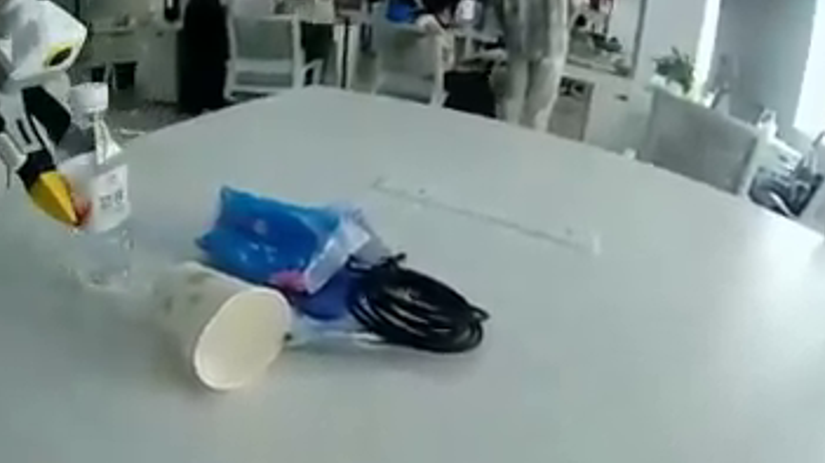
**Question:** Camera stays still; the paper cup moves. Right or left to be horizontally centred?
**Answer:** right

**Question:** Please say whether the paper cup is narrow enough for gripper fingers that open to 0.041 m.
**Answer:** No.

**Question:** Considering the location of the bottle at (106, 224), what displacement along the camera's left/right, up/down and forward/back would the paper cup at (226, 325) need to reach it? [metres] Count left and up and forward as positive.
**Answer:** 0.119, 0.075, 0.066

